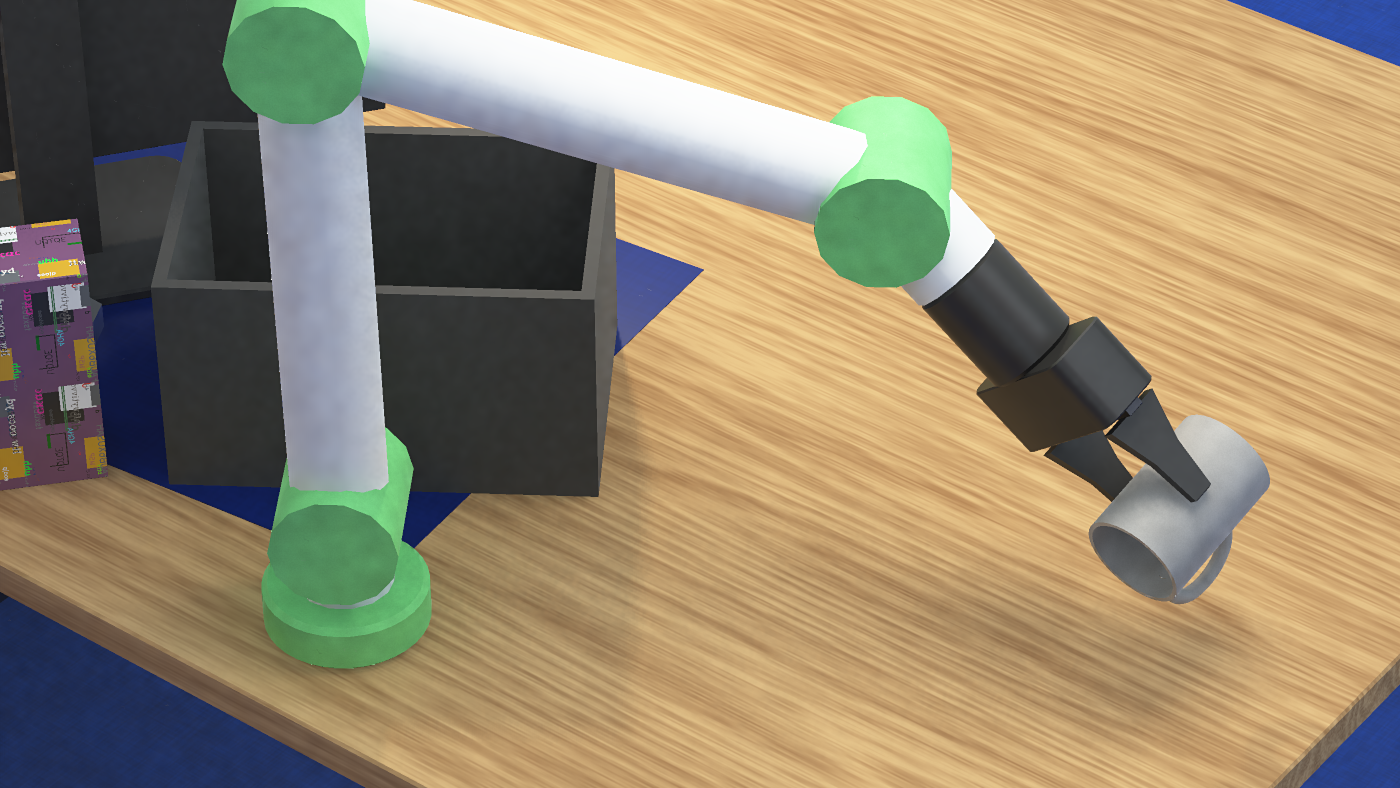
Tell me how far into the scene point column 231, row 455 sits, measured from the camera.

320cm.

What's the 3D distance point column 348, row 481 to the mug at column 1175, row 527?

53cm.

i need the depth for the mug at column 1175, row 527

296cm.

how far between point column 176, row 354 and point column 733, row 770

49cm.

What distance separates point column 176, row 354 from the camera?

315cm.

